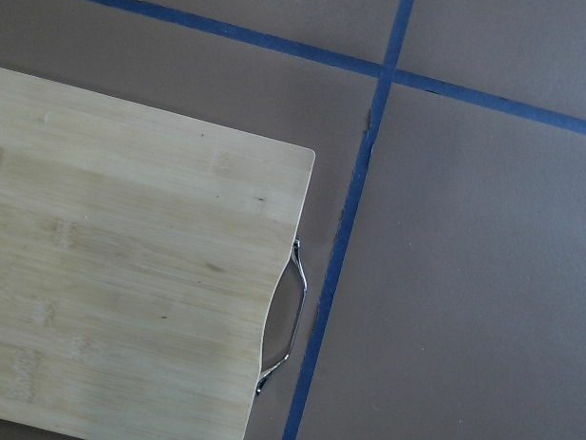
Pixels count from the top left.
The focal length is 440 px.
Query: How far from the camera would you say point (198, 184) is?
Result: 30.5 centimetres
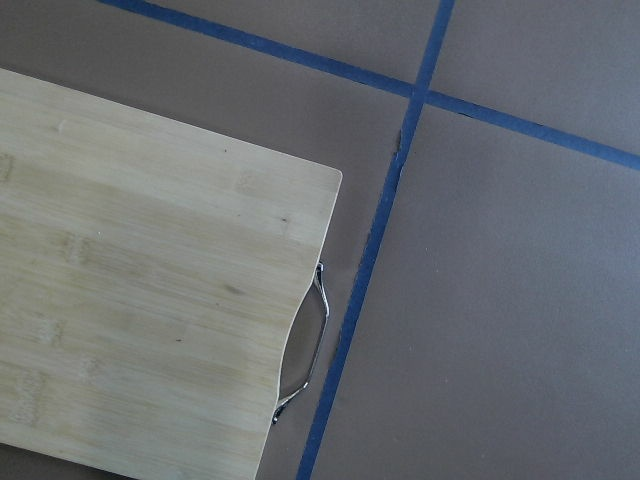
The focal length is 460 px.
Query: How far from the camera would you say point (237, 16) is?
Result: 32.5 centimetres
